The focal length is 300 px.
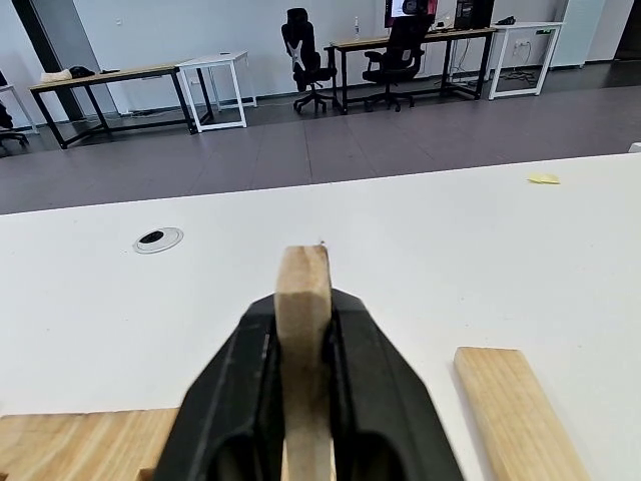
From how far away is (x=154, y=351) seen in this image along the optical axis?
0.250 metres

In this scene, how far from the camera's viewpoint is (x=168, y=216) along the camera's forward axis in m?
0.423

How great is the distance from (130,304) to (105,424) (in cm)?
14.6

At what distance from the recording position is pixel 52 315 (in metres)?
0.299

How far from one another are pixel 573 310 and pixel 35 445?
366 mm

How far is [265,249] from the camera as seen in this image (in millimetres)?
340

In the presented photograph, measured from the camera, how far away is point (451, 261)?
289 mm

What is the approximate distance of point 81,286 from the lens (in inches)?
12.99

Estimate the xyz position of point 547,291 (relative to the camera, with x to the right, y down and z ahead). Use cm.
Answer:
(18.9, 1.8, 24.8)

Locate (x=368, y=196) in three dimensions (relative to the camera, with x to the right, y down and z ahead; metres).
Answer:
(0.070, -0.095, 0.401)

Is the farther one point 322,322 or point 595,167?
point 595,167

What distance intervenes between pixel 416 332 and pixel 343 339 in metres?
0.184

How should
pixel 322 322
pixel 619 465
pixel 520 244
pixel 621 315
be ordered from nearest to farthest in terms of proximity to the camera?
1. pixel 322 322
2. pixel 619 465
3. pixel 621 315
4. pixel 520 244

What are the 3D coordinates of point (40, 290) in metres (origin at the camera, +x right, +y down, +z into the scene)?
(-0.300, 0.023, 0.332)

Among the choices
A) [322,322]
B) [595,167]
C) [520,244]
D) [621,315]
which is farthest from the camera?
[595,167]

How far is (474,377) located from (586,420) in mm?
66

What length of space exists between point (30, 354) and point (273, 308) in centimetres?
30.9

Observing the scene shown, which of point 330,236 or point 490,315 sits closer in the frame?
point 490,315

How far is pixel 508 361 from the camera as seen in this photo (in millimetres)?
186

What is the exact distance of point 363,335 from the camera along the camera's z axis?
6.7cm

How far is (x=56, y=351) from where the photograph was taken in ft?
0.863

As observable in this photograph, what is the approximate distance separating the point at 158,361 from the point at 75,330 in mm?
104

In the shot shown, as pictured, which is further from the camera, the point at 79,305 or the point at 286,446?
the point at 79,305
